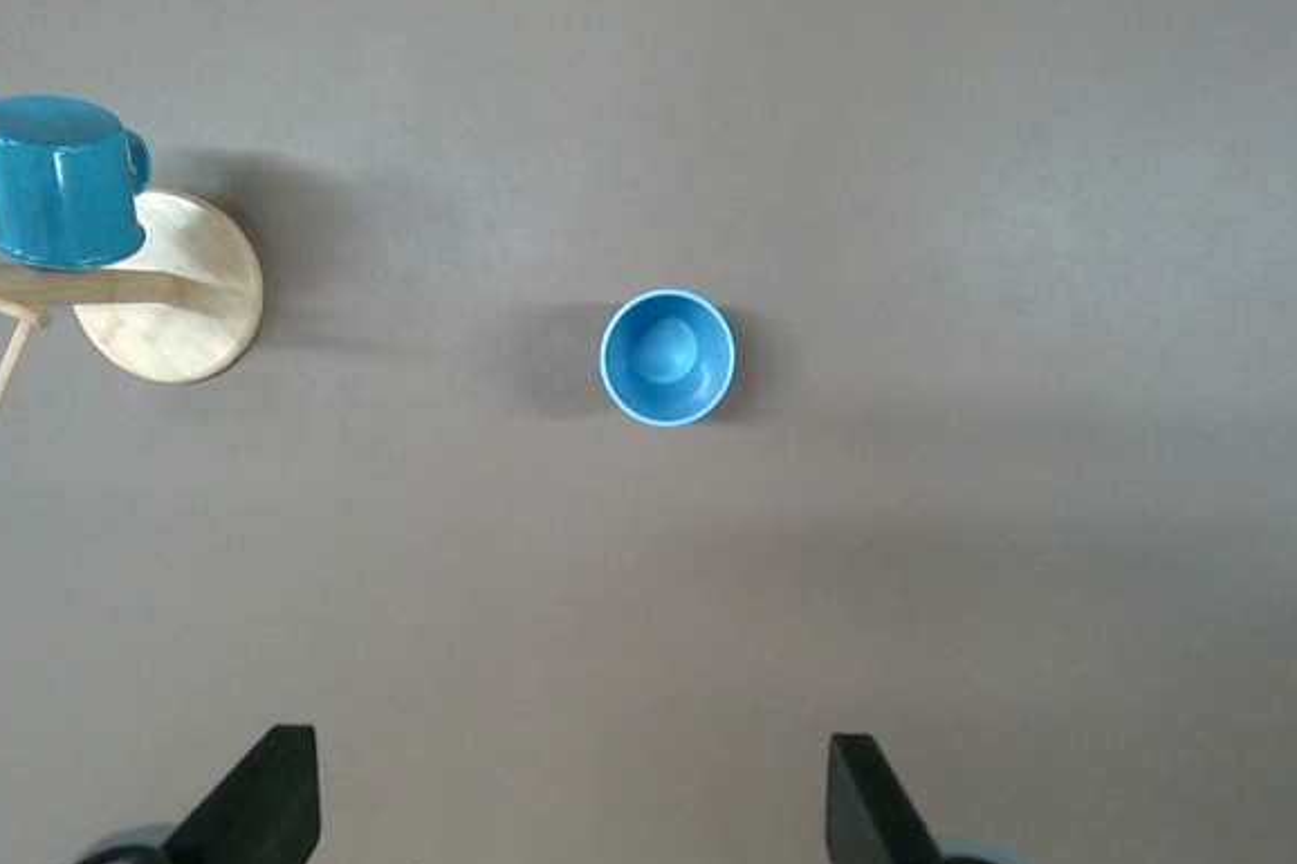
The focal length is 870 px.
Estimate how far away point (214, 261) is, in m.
0.590
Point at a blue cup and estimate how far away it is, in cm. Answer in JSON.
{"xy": [665, 355], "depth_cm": 60.8}
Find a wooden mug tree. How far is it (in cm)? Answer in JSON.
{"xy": [171, 290], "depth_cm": 58.7}
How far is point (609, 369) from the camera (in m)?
0.559
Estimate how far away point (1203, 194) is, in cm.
58.8
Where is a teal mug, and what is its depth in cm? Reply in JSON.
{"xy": [63, 178], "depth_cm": 44.4}
